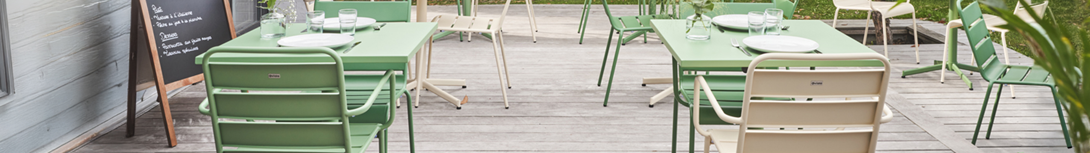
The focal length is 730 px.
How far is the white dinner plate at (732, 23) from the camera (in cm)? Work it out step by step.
Opposite edges: (711, 22), (748, 22)
Real span ≈ 13.3 cm
Span in the image = 748 - 711 = 37 px
Distance = focal length × real span / span in the image = 730 × 13.3 / 37 = 262.4 cm
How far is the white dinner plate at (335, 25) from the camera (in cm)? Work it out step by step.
Opposite edges: (323, 24), (376, 22)
Real span ≈ 19.3 cm
Span in the image = √((376 - 323)² + (24 - 22)²) = 53 px
Distance = focal length × real span / span in the image = 730 × 19.3 / 53 = 265.8 cm
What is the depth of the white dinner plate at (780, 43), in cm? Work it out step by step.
Opposite edges: (742, 43), (819, 44)
Real span ≈ 22.8 cm
Span in the image = √((819 - 742)² + (44 - 43)²) = 77 px
Distance = focal length × real span / span in the image = 730 × 22.8 / 77 = 216.2 cm
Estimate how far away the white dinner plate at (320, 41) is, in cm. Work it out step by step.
Opposite edges: (280, 39), (352, 41)
Real span ≈ 21.9 cm
Span in the image = √((352 - 280)² + (41 - 39)²) = 72 px
Distance = focal length × real span / span in the image = 730 × 21.9 / 72 = 222.0 cm
